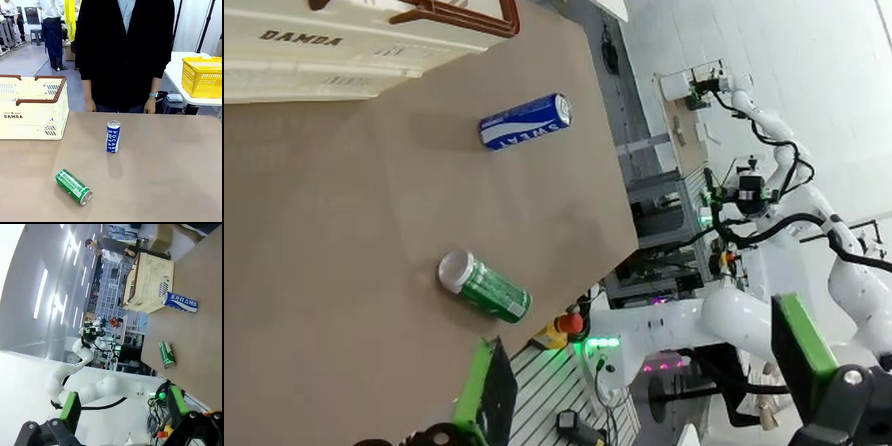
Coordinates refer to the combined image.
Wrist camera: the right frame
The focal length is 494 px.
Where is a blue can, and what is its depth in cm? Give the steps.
Pixel: (525, 121)
Edges: (478, 138), (569, 107)
Size in the image = √((569 - 478)² + (138 - 107)²) = 96 px
Physical size ≈ 14.3 cm
Depth = focal length · physical size / size in the image = 494 · 14.3 / 96 = 73.6 cm
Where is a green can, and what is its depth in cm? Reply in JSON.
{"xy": [483, 287], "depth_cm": 57.1}
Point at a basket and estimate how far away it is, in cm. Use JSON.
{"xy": [321, 30], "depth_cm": 28.7}
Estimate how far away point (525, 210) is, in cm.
80.7
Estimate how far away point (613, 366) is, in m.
1.093
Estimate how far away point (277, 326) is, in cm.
33.0
